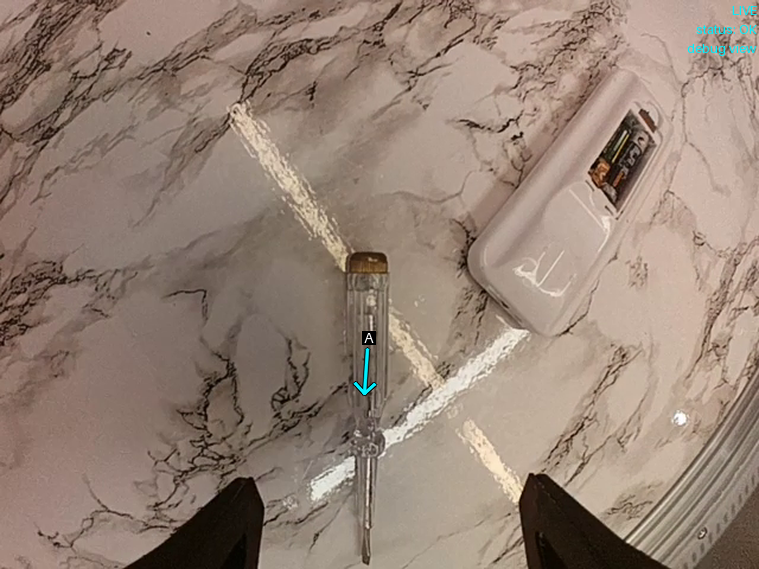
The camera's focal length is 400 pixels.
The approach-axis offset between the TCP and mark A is 5.5 cm.
